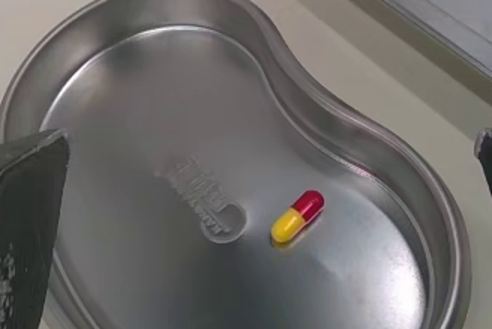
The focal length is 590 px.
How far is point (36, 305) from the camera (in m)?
0.08
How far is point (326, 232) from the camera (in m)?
0.19
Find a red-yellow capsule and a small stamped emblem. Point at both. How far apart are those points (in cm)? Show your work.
Red-yellow capsule: pixel (306, 208), depth ≈ 18.9 cm
Small stamped emblem: pixel (219, 215), depth ≈ 19.9 cm
Difference in the image plane ≈ 2.8 cm
Depth difference = 19.9 - 18.9 = 1.0 cm
Total distance = sqrt(difference in the image plane^2 + depth difference^2) = sqrt(2.8^2 + 1.0^2) = 3.0 cm
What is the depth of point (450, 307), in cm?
15.0
